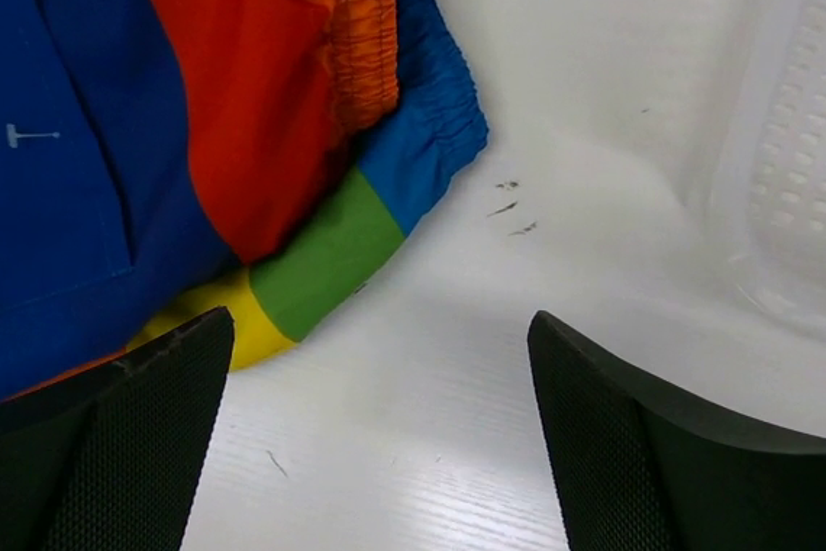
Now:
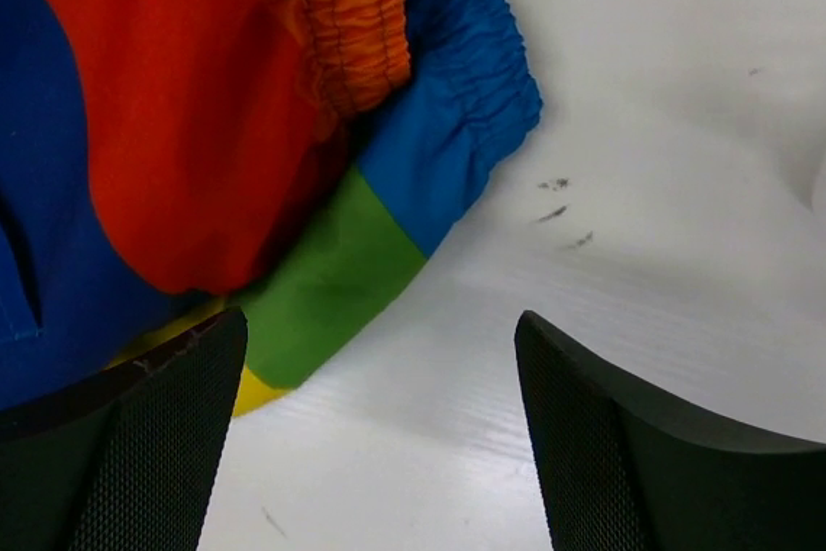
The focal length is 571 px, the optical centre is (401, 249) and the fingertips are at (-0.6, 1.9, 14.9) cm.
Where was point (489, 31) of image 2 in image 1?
[451, 77]
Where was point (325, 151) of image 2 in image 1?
[332, 157]
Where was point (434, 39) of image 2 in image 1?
[414, 81]
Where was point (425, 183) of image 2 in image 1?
[408, 176]
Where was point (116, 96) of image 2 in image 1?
[210, 107]
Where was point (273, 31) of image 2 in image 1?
[312, 67]
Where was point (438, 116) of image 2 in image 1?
[416, 133]
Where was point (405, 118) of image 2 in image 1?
[392, 133]
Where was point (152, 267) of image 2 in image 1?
[225, 224]
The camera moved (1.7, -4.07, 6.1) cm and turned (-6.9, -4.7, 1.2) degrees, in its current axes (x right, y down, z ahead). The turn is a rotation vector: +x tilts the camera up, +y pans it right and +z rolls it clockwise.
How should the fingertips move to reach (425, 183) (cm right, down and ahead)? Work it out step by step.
Same point in image 1: (408, 176)
Lens distortion: small
Without the rotation = (408, 176) rotated by (6.9, 4.7, -1.2) degrees = (453, 104)
Parallax in y = 104 - 183 = -79 px
Pixels from centre = 104 - 249 = -145 px
Depth = (focal length * move down - pixels from centre * move ahead) / parallax = (571 * (-4.07) - (-145) * 6.1) / (-79) = (-2323.97 - (-884.5)) / (-79) = -1439.47 / (-79) = 18.2 cm
Right of the camera = (x - centre x) * depth / focal length = (425 - 401) * 18.2 / 571 = 0.8 cm
Down from the camera = (y - centre y) * depth / focal length = (183 - 249) * 18.2 / 571 = -2.1 cm
Offset = (right, down, depth) - fingertips = (0.8, -2.1, 18.2) - (-0.6, 1.9, 14.9) = (1.4, -4.0, 3.3) cm
Is that point where the fingertips would close? no
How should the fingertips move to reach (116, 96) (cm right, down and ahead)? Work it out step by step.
Same point in image 1: (210, 107)
Lens distortion: small
Without the rotation = (210, 107) rotated by (6.9, 4.7, -1.2) degrees = (251, 39)
Parallax in x = 251 - 116 = 135 px
Pixels from centre = 251 - 401 = -150 px
Depth = (focal length * move right - pixels from centre * move ahead) / parallax = (571 * 1.7 - (-150) * 6.1) / 135 = (970.7 - (-915)) / 135 = 1885.7 / 135 = 14.0 cm
Right of the camera = (x - centre x) * depth / focal length = (116 - 401) * 14.0 / 571 = -7.0 cm
Down from the camera = (y - centre y) * depth / focal length = (96 - 249) * 14.0 / 571 = -3.8 cm
Offset = (right, down, depth) - fingertips = (-7.0, -3.8, 14.0) - (-0.6, 1.9, 14.9) = (-6.4, -5.7, -0.9) cm
Is that point where the fingertips would close? no
